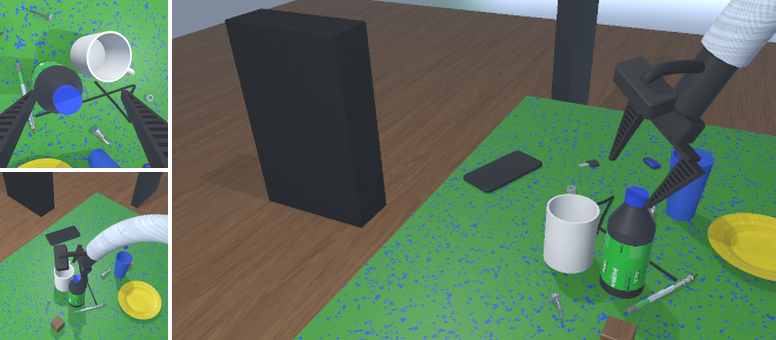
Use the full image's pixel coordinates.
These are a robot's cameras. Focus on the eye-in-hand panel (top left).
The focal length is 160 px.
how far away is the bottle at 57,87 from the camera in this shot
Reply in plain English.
About 18.3 centimetres from the camera.
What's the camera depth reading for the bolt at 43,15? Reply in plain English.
Depth: 28.6 centimetres.
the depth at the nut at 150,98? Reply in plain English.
The nut at 150,98 sits about 40.9 centimetres away.
